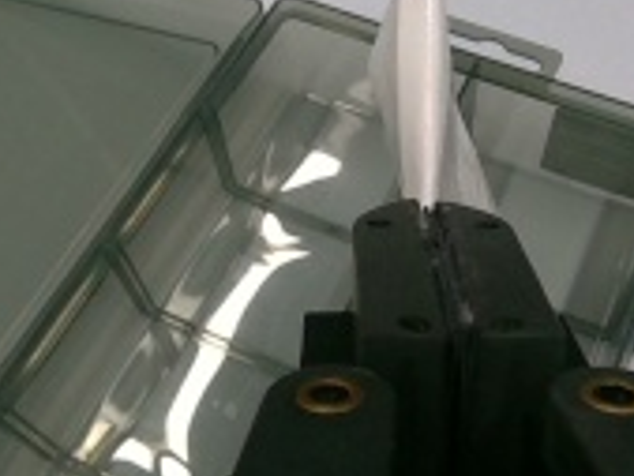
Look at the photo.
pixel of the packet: x=433, y=106
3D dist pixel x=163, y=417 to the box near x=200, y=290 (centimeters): 4
